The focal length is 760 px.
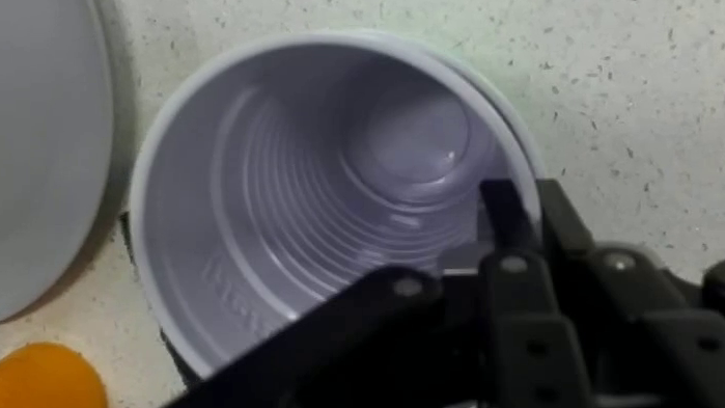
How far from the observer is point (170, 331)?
18.5 centimetres

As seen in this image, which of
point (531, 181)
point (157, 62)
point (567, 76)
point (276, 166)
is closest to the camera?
point (531, 181)

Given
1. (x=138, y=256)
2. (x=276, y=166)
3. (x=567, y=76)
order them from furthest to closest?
(x=567, y=76), (x=276, y=166), (x=138, y=256)

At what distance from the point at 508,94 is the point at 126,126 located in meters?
0.166

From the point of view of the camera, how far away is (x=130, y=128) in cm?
33.5

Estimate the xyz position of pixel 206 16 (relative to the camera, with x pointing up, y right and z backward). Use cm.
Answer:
(7.7, -6.4, -31.0)

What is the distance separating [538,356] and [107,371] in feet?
1.077

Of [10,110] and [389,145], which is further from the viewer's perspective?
[10,110]

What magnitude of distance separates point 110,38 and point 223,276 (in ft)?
0.544

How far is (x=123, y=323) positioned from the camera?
1.216ft

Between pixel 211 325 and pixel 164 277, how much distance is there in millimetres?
17

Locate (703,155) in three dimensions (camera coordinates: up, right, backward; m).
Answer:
(0.018, 0.129, -0.283)

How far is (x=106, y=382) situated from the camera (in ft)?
1.267

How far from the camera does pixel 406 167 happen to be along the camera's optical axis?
0.855 feet

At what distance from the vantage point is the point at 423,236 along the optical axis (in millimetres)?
247

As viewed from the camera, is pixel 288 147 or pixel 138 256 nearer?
pixel 138 256

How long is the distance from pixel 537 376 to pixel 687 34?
0.217 metres

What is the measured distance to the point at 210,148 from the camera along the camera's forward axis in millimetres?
194

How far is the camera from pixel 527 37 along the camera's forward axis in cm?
28.4

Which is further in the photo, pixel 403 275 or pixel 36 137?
pixel 36 137

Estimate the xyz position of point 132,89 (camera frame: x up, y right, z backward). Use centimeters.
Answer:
(4.9, -9.9, -32.9)

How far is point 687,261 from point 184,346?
20.4cm

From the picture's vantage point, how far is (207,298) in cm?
19.6
